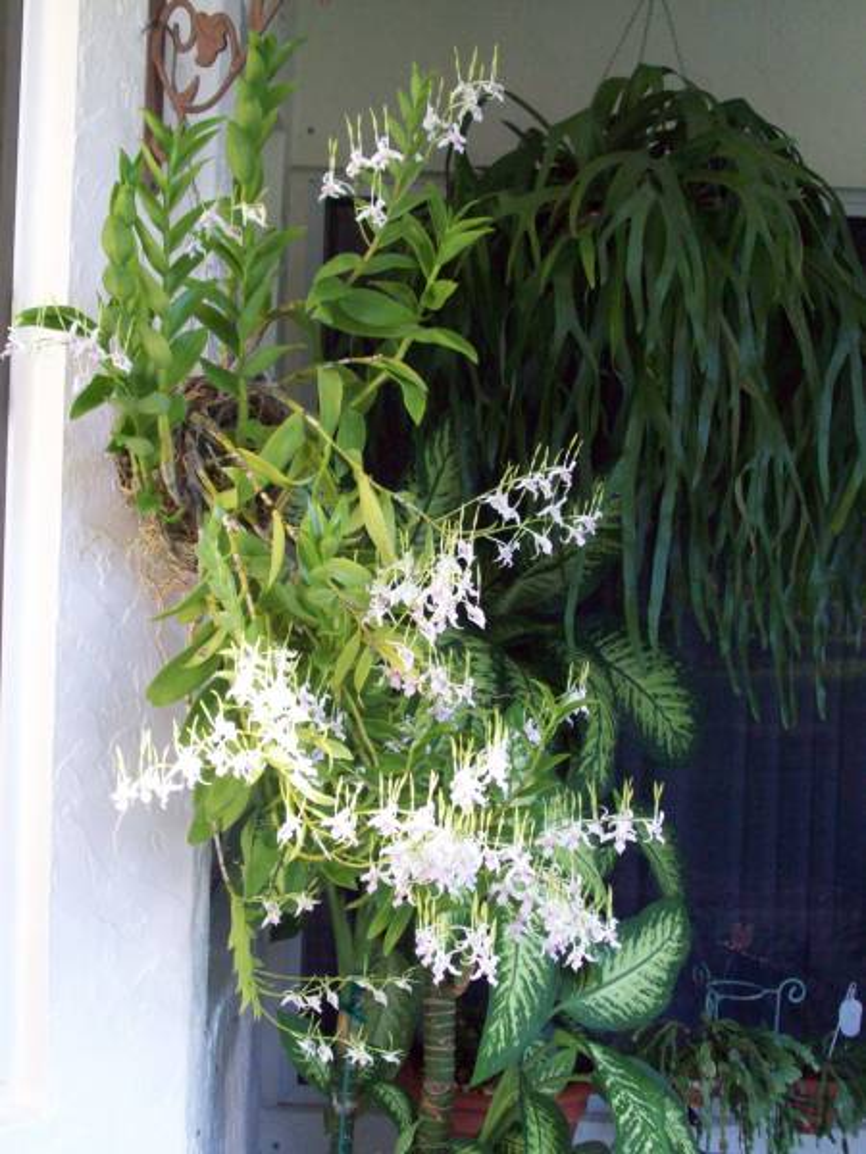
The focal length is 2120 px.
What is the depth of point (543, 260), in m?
2.867
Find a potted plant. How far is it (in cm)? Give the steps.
Position in the image: (732, 1079)
Edges: (643, 1031), (801, 1116)
Span in pixels = sqrt((801 - 643)^2 + (1116 - 1031)^2) = 179 px
True span: about 28.9 cm
Distance = focal length * true span / span in pixels = 2120 * 28.9 / 179 = 342.3 cm
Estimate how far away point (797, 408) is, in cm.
294.2
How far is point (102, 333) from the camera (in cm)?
237.9
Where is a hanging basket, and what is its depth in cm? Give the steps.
Position in the image: (193, 474)
Edges: (151, 576), (254, 381)
Span in pixels = sqrt((254 - 151)^2 + (576 - 381)^2) = 221 px
True span: about 26.0 cm
Distance = focal length * true span / span in pixels = 2120 * 26.0 / 221 = 249.4 cm
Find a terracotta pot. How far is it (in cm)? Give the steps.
Position in the image: (483, 1097)
Edges: (403, 1087), (585, 1108)
Span in pixels = sqrt((585 - 403)^2 + (1108 - 1087)^2) = 183 px
True span: about 27.2 cm
Distance = focal length * true span / span in pixels = 2120 * 27.2 / 183 = 315.1 cm
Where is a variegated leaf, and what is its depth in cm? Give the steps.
Position in the image: (516, 1003)
Edges: (489, 1078), (535, 931)
Span in pixels = sqrt((535 - 489)^2 + (1078 - 931)^2) = 154 px
True span: about 20.2 cm
Distance = focal length * true span / span in pixels = 2120 * 20.2 / 154 = 278.1 cm
